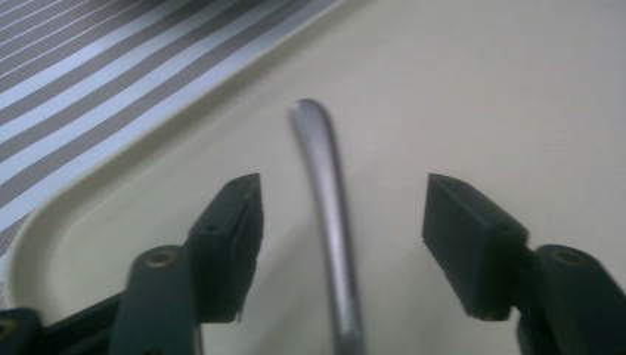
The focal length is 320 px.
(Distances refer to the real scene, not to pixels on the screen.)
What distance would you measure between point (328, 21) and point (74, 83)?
0.479 ft

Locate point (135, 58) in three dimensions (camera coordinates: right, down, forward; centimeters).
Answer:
(-10.3, -6.9, 18.3)

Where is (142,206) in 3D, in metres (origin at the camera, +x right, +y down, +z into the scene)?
(-0.077, 0.013, 0.143)

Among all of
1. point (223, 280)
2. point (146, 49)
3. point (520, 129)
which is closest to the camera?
point (223, 280)

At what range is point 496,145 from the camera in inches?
6.18

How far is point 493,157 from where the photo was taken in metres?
0.154

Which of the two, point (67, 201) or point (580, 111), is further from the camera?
point (580, 111)

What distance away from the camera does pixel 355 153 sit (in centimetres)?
15.4

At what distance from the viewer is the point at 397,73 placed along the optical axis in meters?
0.175

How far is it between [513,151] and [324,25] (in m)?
0.120

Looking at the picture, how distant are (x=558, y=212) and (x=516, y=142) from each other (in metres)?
0.037

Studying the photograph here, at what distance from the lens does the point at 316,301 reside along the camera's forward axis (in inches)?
5.04

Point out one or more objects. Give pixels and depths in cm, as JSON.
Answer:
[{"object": "metal utensil handle", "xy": [325, 200], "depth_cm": 14.5}]

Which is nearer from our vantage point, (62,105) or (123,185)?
(123,185)

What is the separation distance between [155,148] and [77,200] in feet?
0.129

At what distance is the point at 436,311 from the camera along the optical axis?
0.416 ft

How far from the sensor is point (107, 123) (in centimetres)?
16.5

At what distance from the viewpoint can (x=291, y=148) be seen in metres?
0.155
